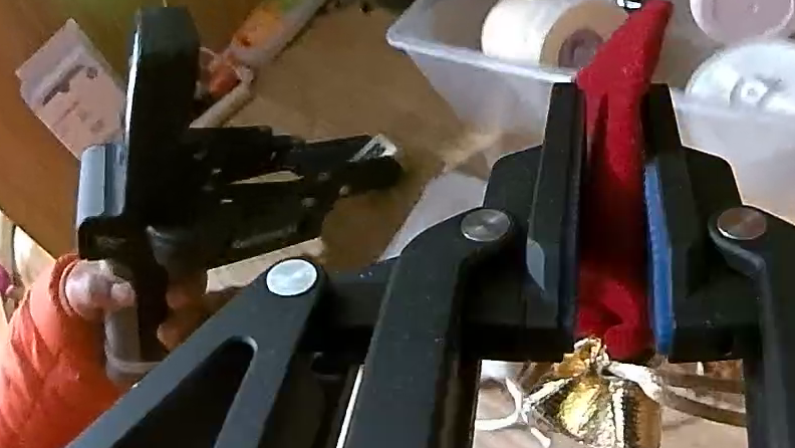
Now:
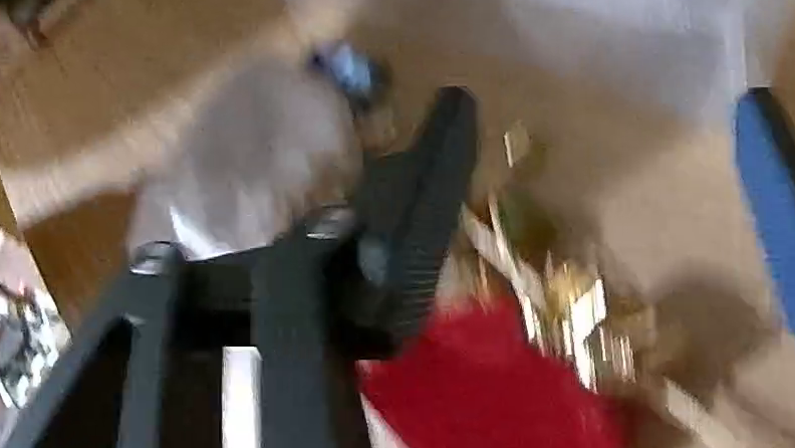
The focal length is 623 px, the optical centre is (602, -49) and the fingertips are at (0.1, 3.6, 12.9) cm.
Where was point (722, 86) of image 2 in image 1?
out of view
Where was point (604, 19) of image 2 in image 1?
[768, 140]
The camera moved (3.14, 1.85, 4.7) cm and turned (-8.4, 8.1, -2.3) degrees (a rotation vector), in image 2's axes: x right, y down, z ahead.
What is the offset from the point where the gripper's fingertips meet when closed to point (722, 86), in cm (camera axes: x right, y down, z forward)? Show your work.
Match in image 1: out of view, so can't triangulate
Depth by eye: about 16.7 cm
Right of the camera = (x - centre x) * depth / focal length = (722 - 602) * 16.7 / 623 = 3.2 cm
Down from the camera = (y - centre y) * depth / focal length = (86 - (-49)) * 16.7 / 623 = 3.6 cm
Offset = (right, down, depth) - fingertips = (3.2, 3.6, 16.7) - (0.1, 3.6, 12.9) = (3.1, 0.0, 3.8) cm
Between the fingers? no
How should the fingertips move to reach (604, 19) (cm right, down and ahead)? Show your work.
Match in image 1: (768, 140)
Lens distortion: too large to triangulate
Depth by eye: about 16.6 cm
Right of the camera = (x - centre x) * depth / focal length = (604 - 602) * 16.6 / 623 = 0.1 cm
Down from the camera = (y - centre y) * depth / focal length = (19 - (-49)) * 16.6 / 623 = 1.8 cm
Offset = (right, down, depth) - fingertips = (0.1, 1.8, 16.6) - (0.1, 3.6, 12.9) = (0.0, -1.8, 3.7) cm
Between the fingers? no
